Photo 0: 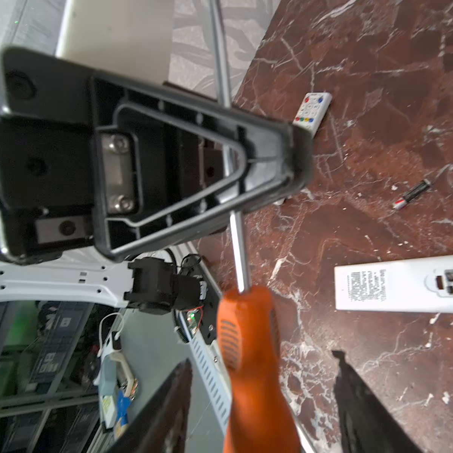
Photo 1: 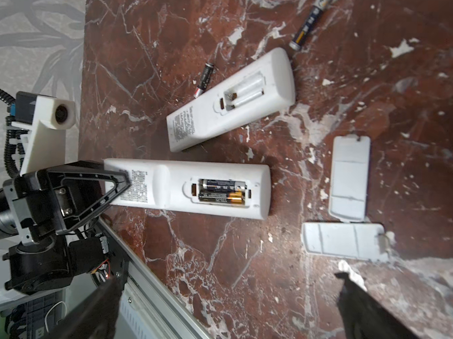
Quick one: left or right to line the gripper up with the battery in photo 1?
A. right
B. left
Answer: A
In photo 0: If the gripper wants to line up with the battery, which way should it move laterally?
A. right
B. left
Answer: A
